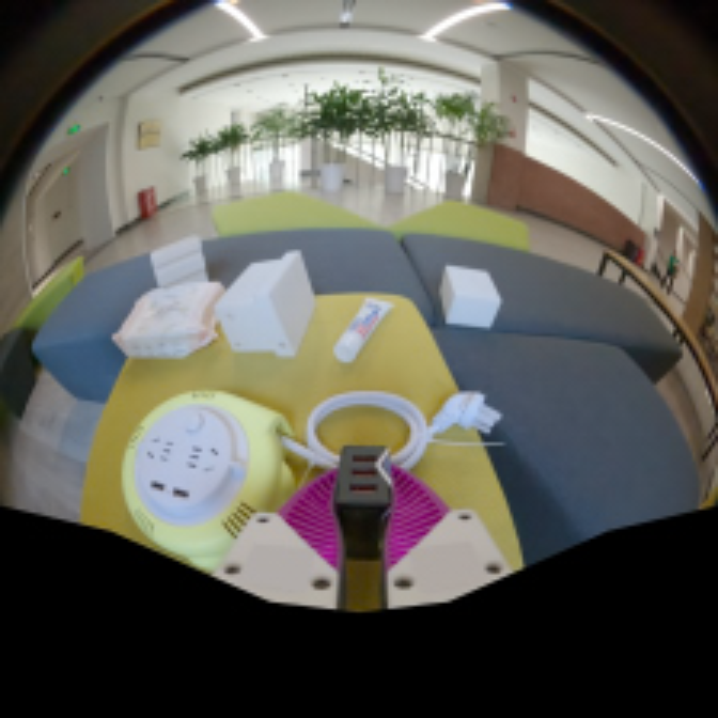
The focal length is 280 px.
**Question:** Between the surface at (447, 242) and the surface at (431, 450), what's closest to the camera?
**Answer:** surface at (431, 450)

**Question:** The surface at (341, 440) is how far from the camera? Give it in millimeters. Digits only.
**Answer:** 228

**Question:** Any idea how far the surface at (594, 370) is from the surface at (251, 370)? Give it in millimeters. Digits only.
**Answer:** 545

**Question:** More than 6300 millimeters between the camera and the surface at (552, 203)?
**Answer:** No

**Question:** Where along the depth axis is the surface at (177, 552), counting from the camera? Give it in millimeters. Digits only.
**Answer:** 114

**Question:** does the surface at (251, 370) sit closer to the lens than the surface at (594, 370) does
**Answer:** Yes

